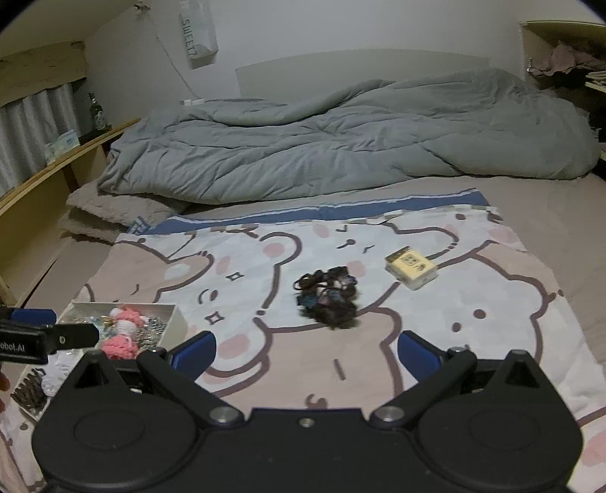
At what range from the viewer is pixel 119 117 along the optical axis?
108.5 centimetres

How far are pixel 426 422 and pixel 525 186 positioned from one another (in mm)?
851

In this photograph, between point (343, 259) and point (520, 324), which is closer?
point (520, 324)

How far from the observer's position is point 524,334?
0.292 m

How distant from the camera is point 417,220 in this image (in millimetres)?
534

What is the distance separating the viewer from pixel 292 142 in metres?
0.806

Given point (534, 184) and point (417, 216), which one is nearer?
point (417, 216)

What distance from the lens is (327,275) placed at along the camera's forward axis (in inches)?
15.70

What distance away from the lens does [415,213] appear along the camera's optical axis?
0.550 meters

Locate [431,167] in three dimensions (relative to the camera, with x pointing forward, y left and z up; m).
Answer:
(0.700, -0.338, 0.267)

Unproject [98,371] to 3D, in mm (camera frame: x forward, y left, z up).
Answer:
(67, 68, -35)

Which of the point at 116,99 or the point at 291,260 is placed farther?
the point at 116,99

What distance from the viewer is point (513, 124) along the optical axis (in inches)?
26.68

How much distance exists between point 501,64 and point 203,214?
144.7 cm

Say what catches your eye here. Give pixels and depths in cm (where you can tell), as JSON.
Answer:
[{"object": "box", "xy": [411, 266], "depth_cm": 41.8}, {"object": "tray", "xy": [172, 326], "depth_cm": 38.0}, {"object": "hair ties", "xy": [330, 300]}]

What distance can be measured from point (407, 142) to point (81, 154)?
117.0 cm

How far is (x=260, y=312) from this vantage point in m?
0.424

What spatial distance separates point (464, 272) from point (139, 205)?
0.843 meters
